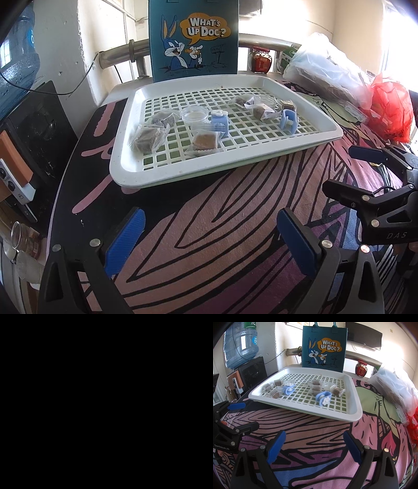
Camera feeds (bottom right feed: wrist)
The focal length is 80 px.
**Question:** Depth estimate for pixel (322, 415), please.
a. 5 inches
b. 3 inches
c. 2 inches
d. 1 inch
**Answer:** a

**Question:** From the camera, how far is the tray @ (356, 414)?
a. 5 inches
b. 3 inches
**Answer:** a

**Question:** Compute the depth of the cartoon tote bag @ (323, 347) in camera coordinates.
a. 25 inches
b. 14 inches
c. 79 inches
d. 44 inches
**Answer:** b

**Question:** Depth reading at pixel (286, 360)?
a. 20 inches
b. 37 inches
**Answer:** a

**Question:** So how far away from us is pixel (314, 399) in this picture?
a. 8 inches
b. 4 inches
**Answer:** a

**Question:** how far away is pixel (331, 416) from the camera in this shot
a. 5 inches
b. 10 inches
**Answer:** a

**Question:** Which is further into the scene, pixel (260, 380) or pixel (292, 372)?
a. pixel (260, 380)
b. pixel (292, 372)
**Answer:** a

